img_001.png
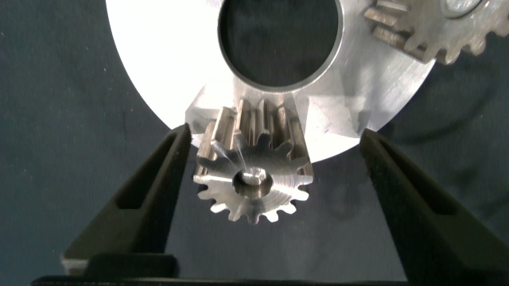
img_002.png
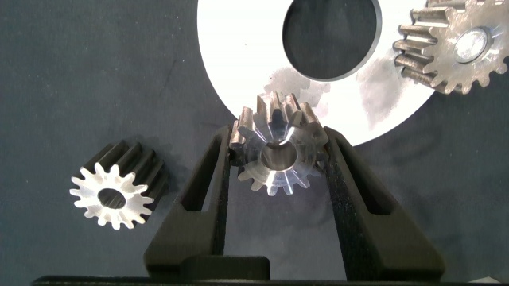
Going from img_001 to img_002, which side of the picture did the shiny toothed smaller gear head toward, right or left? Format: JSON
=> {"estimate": "left"}
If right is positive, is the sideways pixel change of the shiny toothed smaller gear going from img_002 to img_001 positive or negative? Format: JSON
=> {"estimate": "positive"}
